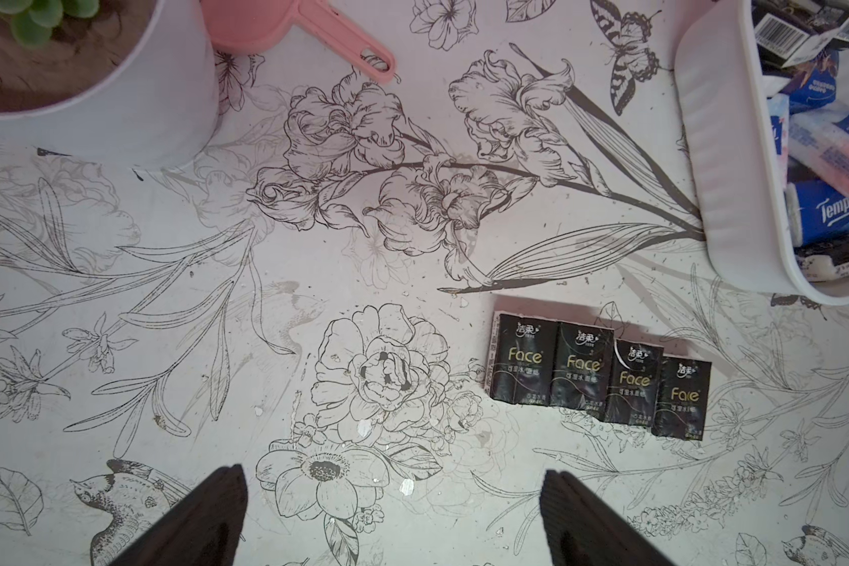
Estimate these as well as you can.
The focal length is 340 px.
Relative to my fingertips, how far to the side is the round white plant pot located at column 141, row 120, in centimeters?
12.4 cm left.

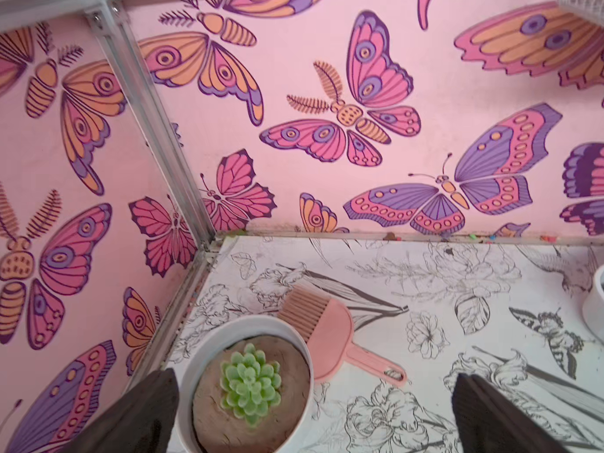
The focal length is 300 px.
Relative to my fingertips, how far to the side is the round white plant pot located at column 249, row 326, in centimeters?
7.5 cm left.

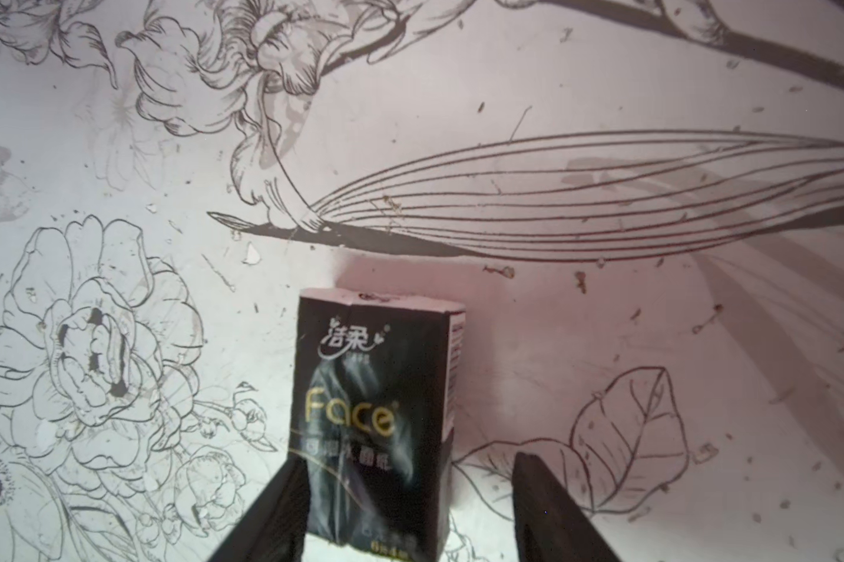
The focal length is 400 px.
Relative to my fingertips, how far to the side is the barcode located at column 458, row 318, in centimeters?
1.3 cm right.

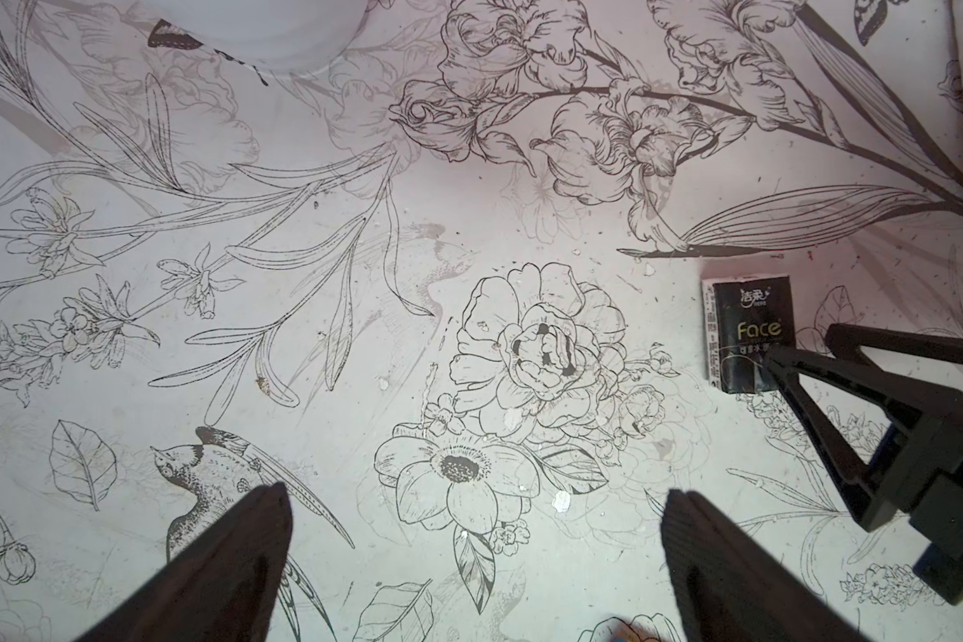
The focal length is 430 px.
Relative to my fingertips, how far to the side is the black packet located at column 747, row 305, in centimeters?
15.5 cm right.

